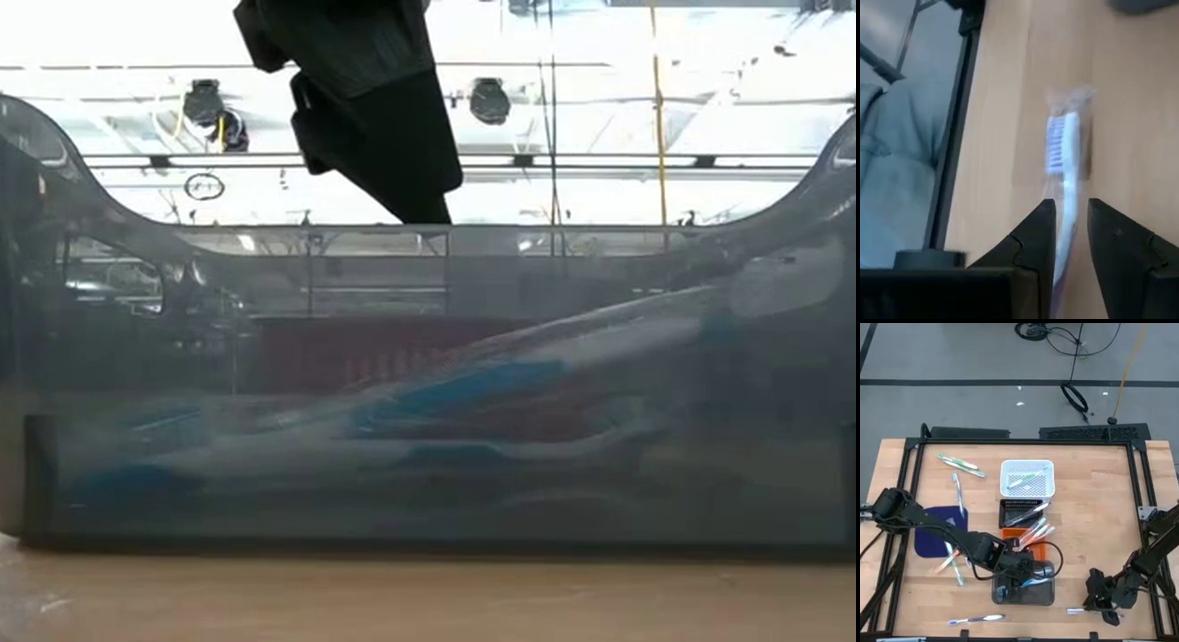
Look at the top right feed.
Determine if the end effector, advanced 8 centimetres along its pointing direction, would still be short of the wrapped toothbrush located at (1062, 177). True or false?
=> false
